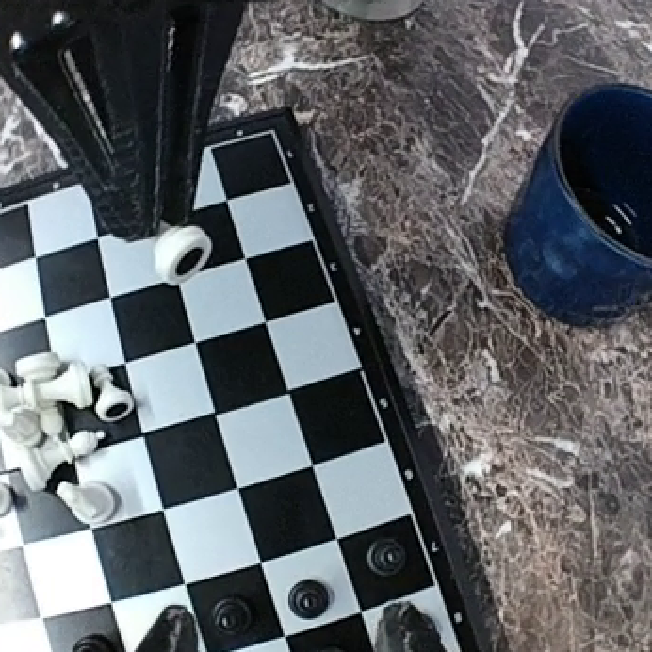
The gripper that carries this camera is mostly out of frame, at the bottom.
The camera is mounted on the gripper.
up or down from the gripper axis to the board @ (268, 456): down
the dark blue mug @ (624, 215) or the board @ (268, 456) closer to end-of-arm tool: board
